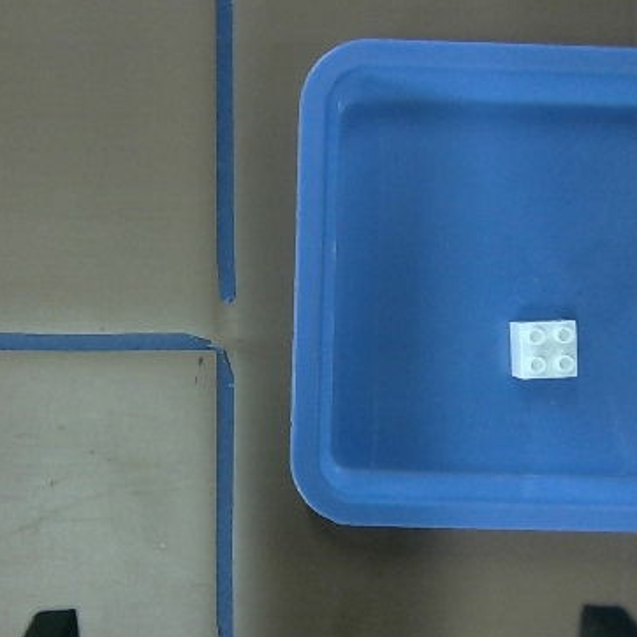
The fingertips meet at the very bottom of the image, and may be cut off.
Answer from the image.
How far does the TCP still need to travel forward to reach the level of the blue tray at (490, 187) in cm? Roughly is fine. ~33cm
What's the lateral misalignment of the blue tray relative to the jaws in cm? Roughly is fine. Right 11cm
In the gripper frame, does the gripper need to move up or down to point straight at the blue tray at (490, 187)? Up
